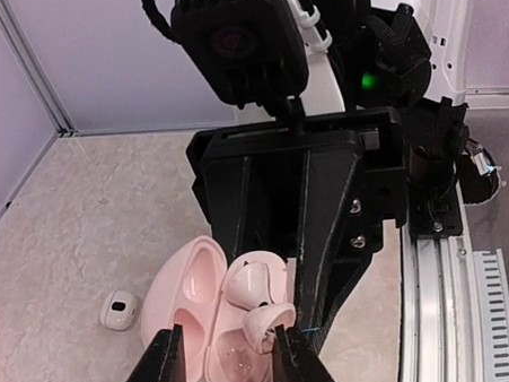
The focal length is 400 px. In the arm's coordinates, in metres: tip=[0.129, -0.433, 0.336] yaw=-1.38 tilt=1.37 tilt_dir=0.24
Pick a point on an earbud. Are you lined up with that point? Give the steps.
Earbud: at (247, 289)
Going straight down, the gripper lands at: (244, 367)
Gap right in the image ≈ 0.004 m
Gap up in the image ≈ 0.023 m
Image right, in the arm's axes = (cos(yaw), sin(yaw)) = (cos(-1.38), sin(-1.38)) = (0.190, -0.982)
Image up, in the arm's axes = (-sin(yaw), cos(yaw)) = (0.982, 0.190)
Move = gap right · image right + gap up · image up = 0.004 · (0.190, -0.982) + 0.023 · (0.982, 0.190) = (0.023, 0.000) m
Target = tip + move = (0.129, -0.433) + (0.023, 0.000) = (0.152, -0.433) m
Length of the move = √(0.023² + 0.000²) = 0.023 m
Lined up (within 0.02 m)? 0.023 ≥ 0.02, so no
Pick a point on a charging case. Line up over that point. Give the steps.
Charging case: at (184, 297)
Going straight down, the gripper lands at: (244, 367)
Gap right in the image ≈ -0.014 m
Gap up in the image ≈ 0.019 m
Image right, in the arm's axes = (cos(yaw), sin(yaw)) = (cos(-1.38), sin(-1.38)) = (0.190, -0.982)
Image up, in the arm's axes = (-sin(yaw), cos(yaw)) = (0.982, 0.190)
Move = gap right · image right + gap up · image up = -0.014 · (0.190, -0.982) + 0.019 · (0.982, 0.190) = (0.016, 0.017) m
Target = tip + move = (0.129, -0.433) + (0.016, 0.017) = (0.145, -0.416) m
Length of the move = √(0.016² + 0.017²) = 0.023 m
Lined up before the move (within 0.02 m)? 0.023 ≥ 0.02, so no
